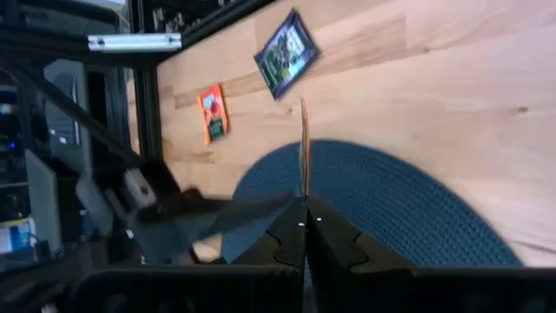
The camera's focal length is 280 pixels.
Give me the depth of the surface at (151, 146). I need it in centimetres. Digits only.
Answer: 55.6
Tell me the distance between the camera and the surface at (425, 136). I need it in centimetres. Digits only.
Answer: 21.8
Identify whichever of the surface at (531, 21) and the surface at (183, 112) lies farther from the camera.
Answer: surface at (183, 112)
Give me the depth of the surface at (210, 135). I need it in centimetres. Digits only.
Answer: 42.6
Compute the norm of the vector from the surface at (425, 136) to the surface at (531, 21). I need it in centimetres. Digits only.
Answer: 9.2
